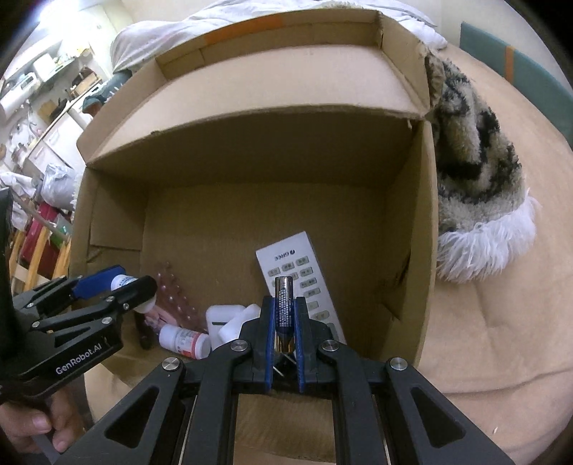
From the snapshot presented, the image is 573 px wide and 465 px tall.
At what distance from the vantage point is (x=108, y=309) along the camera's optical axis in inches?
3.91

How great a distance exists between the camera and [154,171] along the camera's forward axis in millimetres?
177

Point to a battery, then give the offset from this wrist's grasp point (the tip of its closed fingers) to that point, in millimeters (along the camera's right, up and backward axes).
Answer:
(285, 308), offset (-1, 5, 17)

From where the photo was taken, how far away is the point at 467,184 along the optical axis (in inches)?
6.56

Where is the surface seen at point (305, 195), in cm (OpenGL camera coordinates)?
(1.8, 4.6, -19.0)

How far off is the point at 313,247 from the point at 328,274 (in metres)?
0.03

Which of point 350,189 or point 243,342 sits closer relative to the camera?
point 243,342

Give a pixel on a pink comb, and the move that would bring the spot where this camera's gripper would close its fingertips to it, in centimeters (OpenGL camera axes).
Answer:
(172, 297), offset (-12.3, -1.7, -8.2)

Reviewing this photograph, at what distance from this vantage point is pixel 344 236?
0.18 m

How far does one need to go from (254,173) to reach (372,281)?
0.437 feet

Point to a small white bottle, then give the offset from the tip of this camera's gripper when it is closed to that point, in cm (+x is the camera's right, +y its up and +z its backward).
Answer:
[184,342], offset (-9.3, -5.0, -4.4)

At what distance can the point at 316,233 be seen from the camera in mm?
185

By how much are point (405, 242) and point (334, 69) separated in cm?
11.9

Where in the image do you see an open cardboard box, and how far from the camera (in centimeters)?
(251,150), 13.7 centimeters

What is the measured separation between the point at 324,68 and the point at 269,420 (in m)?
0.24

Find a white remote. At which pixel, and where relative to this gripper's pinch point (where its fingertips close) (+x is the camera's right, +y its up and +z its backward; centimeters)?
[301, 283], offset (1.1, 1.0, -3.5)

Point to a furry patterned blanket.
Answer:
[473,168]

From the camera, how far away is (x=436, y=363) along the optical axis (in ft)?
0.48

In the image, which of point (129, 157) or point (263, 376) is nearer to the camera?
point (263, 376)

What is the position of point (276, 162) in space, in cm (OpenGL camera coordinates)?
(-0.7, 6.3, -15.4)

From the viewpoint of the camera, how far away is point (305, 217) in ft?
0.62

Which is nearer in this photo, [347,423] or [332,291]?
[347,423]

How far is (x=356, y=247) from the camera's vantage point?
0.573 feet
